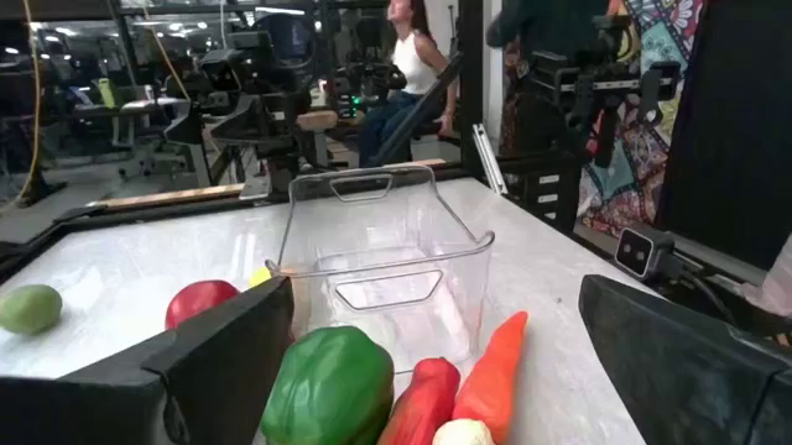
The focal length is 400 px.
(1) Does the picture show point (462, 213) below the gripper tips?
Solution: no
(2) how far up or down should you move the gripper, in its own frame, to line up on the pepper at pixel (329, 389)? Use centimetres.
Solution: down by 11.2cm
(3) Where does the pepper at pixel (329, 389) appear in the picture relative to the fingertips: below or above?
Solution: below
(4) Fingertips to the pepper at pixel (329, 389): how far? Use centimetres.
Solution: 15.0cm
